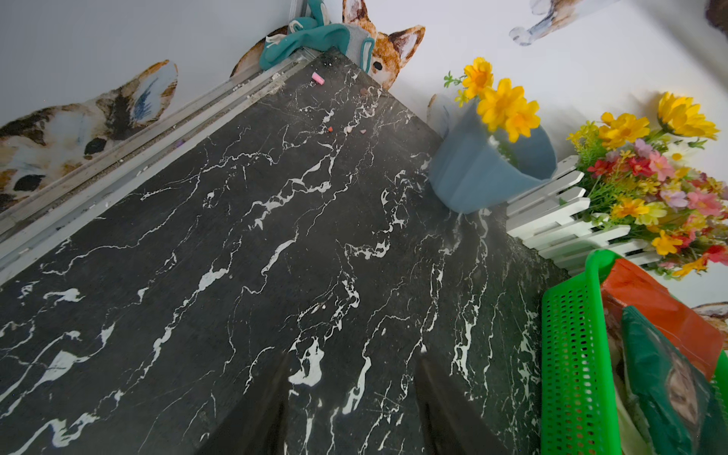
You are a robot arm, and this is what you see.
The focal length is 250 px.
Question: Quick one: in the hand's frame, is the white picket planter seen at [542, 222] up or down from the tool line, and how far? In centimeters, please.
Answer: down by 8.8 cm

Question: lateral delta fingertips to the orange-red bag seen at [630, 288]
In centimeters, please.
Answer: right by 36.9 cm

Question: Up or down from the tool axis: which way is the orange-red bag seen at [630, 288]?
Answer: down

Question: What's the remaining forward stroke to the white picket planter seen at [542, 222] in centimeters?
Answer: 28.6 cm

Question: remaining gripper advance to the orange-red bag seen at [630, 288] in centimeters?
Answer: 20.5 cm

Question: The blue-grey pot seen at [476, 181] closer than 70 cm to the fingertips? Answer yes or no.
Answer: yes

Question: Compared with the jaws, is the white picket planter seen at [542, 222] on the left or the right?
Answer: right

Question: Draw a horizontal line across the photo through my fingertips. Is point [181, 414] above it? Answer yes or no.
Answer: no

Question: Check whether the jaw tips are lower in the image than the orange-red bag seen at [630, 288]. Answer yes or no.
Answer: yes

